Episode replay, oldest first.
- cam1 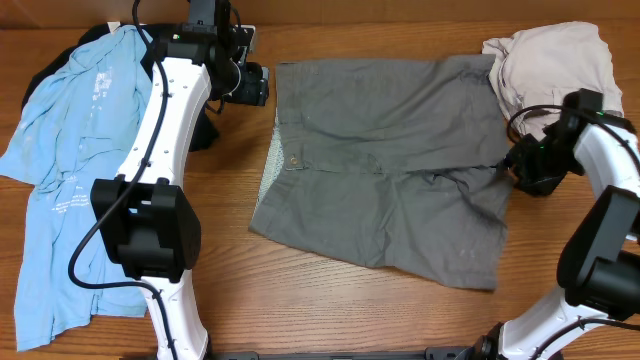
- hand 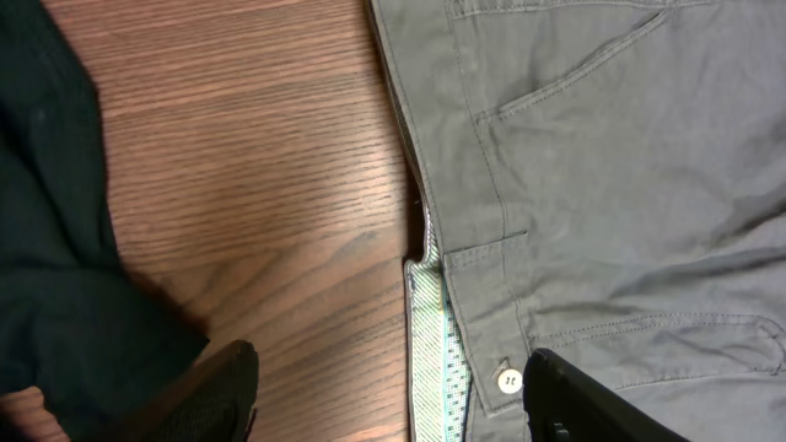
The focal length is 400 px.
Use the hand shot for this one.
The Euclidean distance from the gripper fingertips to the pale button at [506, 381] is 184 millimeters.
